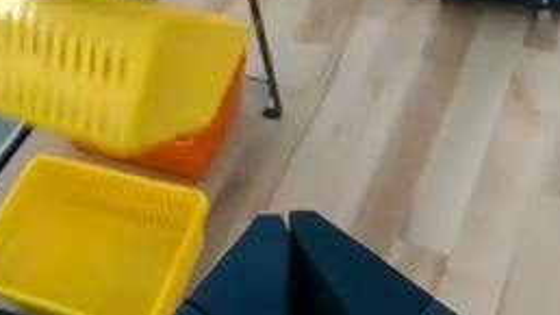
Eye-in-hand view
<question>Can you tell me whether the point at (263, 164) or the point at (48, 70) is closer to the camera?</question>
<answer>point at (48, 70)</answer>
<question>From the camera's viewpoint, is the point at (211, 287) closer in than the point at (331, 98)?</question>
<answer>Yes</answer>
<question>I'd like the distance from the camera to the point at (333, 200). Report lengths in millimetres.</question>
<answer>618</answer>
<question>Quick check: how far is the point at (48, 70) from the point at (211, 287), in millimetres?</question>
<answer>241</answer>
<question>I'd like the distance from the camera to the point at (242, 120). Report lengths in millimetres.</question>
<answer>685</answer>
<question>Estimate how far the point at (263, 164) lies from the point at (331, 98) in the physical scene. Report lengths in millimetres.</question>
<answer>97</answer>
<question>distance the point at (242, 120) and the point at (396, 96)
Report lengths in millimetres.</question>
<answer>149</answer>
